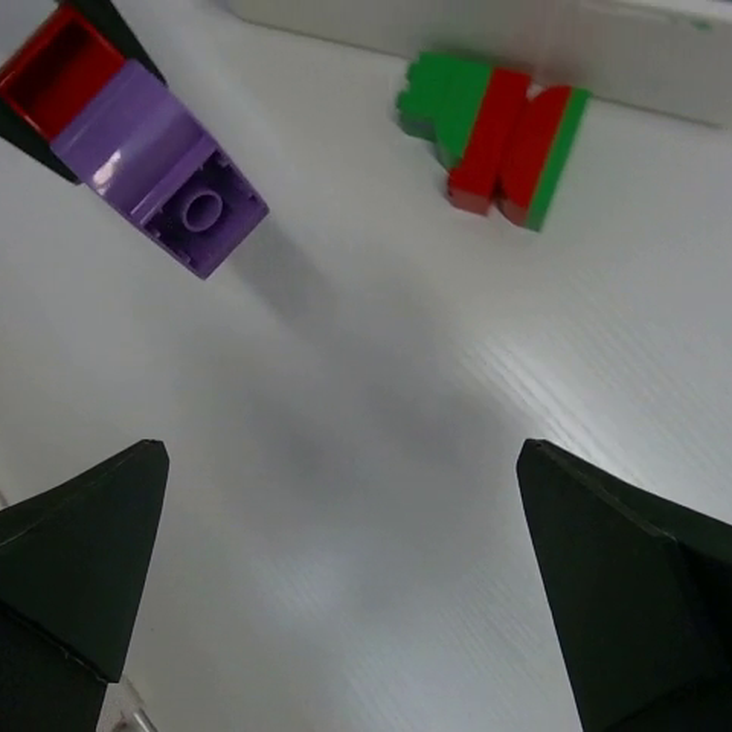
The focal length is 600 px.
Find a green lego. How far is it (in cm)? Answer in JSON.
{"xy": [439, 102], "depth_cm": 30.0}
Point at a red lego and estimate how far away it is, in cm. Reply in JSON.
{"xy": [67, 61], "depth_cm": 17.2}
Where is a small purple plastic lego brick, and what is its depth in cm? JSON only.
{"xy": [134, 145], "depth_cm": 15.1}
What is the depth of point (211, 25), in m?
0.361
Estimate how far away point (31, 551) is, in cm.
8.7
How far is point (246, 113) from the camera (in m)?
0.352
